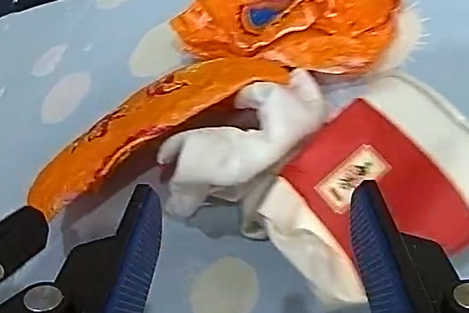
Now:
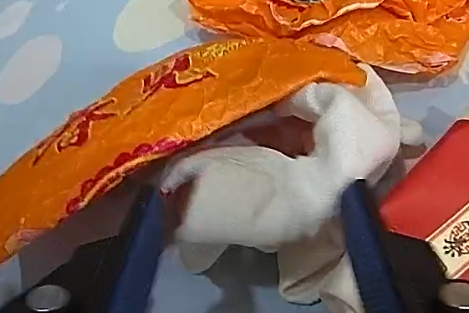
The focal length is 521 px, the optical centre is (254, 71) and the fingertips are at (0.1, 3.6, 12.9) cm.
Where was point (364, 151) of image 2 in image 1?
[292, 124]
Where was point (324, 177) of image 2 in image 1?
[265, 141]
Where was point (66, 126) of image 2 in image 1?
[93, 127]
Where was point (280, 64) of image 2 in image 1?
[230, 73]
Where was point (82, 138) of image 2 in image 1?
[104, 132]
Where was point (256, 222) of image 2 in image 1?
[220, 169]
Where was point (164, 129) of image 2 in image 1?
[154, 120]
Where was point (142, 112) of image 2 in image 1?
[141, 111]
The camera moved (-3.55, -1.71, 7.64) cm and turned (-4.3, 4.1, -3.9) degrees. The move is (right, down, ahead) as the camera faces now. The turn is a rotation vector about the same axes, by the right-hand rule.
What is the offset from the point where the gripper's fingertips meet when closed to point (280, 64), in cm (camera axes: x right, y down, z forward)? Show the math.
In image 1: (230, 73)
Lens distortion: small
With the camera's turn undone = (230, 73) rotated by (4.3, -4.1, 3.9) degrees = (194, 31)
Parallax in x = 194 − 280 = -86 px
Pixels from centre = 194 − 254 = -60 px
Depth = (focal length × move right − pixels from centre × move ahead) / parallax = (521 × (-3.55) − (-60) × 7.64) / (-86) = (-1849.55 − (-458.4)) / (-86) = -1391.15 / (-86) = 16.2 cm
Right of the camera = (x − centre x) × depth / focal length = (280 − 254) × 16.2 / 521 = 0.8 cm
Down from the camera = (y − centre y) × depth / focal length = (64 − 71) × 16.2 / 521 = -0.2 cm
From the fingertips = (right, down, depth) − fingertips = (0.8, -0.2, 16.2) − (0.1, 3.6, 12.9) = (0.7, -3.8, 3.3) cm
Between the fingers? no
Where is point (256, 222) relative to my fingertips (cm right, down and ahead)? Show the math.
In image 1: (220, 169)
Lens distortion: small
With the camera's turn undone = (220, 169) rotated by (4.3, -4.1, 3.9) degrees = (178, 126)
Parallax in y = 126 − 222 = -96 px
Pixels from centre = 126 − 71 = 55 px
Depth = (focal length × move down − pixels from centre × move ahead) / parallax = (521 × (-1.71) − 55 × 7.64) / (-96) = (-890.91 − 420.2) / (-96) = -1311.11 / (-96) = 13.7 cm
Right of the camera ≈ 0.0 cm
Down from the camera ≈ 4.1 cm
From the fingertips = (right, down, depth) − fingertips = (0.0, 4.1, 13.7) − (0.1, 3.6, 12.9) = (-0.1, 0.5, 0.8) cm
Between the fingers? maybe
